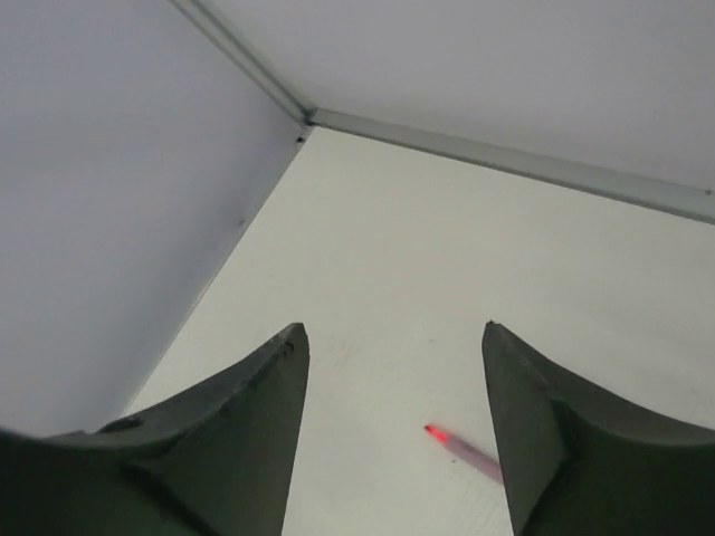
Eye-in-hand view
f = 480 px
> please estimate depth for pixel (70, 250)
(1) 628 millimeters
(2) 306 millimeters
1
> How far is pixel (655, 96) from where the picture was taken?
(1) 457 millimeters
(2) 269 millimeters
2
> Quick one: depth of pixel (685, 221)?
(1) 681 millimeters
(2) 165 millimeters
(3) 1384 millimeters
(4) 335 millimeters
4
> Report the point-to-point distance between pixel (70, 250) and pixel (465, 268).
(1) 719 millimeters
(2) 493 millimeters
2
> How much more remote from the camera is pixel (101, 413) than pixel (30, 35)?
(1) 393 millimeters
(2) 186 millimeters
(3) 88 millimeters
2
